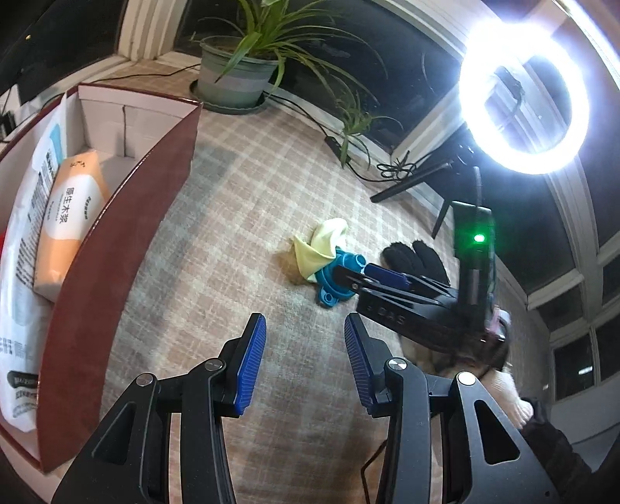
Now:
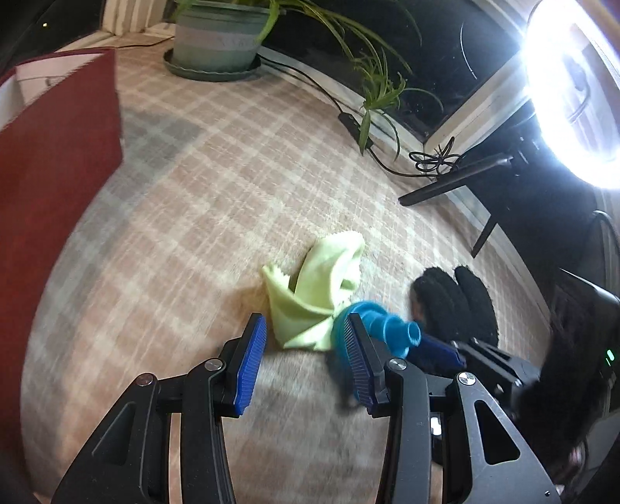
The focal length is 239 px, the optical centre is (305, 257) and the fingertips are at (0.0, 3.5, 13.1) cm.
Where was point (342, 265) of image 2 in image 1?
[335, 237]
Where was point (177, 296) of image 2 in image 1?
[244, 255]
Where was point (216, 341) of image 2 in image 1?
[268, 278]
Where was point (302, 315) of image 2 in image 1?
[317, 259]
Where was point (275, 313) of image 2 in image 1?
[301, 260]
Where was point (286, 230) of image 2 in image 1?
[300, 219]
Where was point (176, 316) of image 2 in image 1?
[245, 265]
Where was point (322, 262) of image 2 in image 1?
[324, 235]
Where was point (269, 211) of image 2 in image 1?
[289, 208]
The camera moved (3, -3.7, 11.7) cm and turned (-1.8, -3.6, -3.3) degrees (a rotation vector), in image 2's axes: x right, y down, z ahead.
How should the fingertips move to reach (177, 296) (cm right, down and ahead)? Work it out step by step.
Same point in image 1: (244, 255)
Lens distortion: too large to triangulate
Depth by eye: about 12.8 cm
Right of the camera: about -7.8 cm
Down from the camera: about 2.3 cm
Offset = (right, down, depth) - fingertips = (-7.8, 2.3, 12.8) - (0.0, 3.5, 13.1) = (-7.8, -1.2, -0.3) cm
Would closing now pinch that exact spot? no
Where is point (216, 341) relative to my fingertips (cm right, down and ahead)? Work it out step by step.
Same point in image 1: (268, 278)
Lens distortion: too large to triangulate
Depth by eye: about 12.7 cm
Right of the camera: about -5.3 cm
Down from the camera: about 4.9 cm
Offset = (right, down, depth) - fingertips = (-5.3, 4.9, 12.7) - (0.0, 3.5, 13.1) = (-5.3, 1.4, -0.4) cm
Would closing now pinch that exact spot? no
